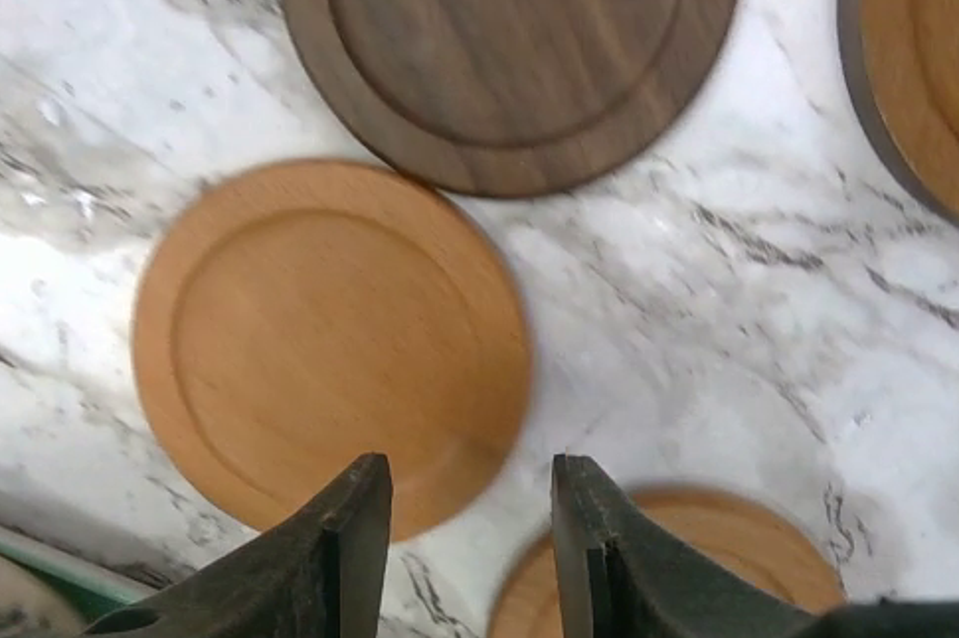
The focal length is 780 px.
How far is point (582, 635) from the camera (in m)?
0.101
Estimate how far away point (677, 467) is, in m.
0.184
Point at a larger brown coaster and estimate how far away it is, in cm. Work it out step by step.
Location: (509, 42)
Edge pixels: (297, 44), (720, 44)
Apparent size = 720 - 297 = 423 px
True size ≈ 8.4 cm
Depth = focal length · true size / apparent size = 780 · 8.4 / 423 = 15.5 cm
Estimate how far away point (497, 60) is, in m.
0.154
